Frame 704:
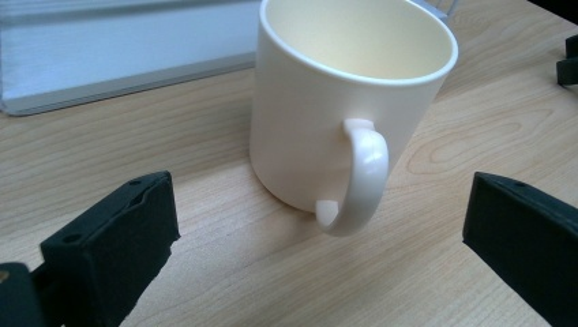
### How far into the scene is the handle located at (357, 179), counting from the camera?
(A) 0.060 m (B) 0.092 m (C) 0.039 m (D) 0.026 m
B

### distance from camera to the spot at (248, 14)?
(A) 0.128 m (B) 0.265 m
B

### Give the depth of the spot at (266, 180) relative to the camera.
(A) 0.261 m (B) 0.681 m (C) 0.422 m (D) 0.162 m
D

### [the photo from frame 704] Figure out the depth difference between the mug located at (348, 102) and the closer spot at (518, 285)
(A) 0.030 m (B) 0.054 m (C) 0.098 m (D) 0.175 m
A

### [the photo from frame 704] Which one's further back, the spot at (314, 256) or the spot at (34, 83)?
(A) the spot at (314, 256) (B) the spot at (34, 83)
B

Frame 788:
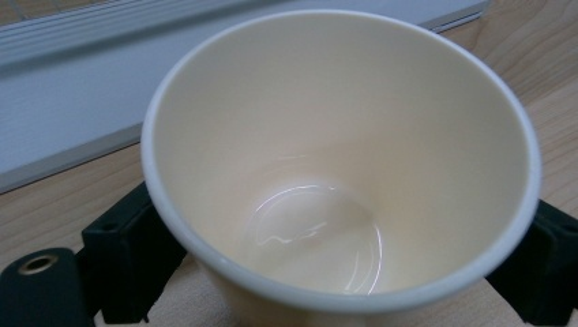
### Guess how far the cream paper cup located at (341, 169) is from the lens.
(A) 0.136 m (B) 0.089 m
A

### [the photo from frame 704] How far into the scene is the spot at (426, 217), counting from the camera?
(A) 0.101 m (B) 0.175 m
B

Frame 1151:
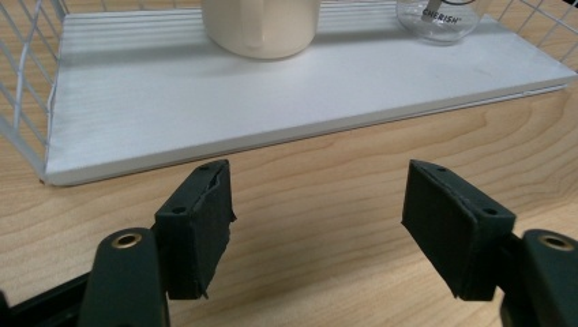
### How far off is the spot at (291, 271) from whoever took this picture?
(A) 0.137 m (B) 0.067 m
A

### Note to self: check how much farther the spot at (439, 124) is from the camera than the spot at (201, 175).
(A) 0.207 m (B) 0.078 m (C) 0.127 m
C

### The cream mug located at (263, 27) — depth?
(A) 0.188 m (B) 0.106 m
A

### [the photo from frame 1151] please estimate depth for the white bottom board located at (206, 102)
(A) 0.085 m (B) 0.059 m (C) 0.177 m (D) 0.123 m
C

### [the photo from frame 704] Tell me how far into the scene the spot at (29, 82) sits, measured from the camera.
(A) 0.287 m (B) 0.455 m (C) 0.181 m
C

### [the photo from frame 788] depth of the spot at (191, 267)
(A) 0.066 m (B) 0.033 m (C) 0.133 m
C

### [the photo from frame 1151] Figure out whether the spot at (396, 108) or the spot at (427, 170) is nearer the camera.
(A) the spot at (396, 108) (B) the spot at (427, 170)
B

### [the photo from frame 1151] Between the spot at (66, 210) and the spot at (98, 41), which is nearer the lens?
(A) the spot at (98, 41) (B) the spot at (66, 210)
B

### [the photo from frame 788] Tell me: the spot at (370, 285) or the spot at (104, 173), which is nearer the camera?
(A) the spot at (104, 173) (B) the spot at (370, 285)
B

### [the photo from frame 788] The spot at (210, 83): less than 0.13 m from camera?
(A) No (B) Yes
B

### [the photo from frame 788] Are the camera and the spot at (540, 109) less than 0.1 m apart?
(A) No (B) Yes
A

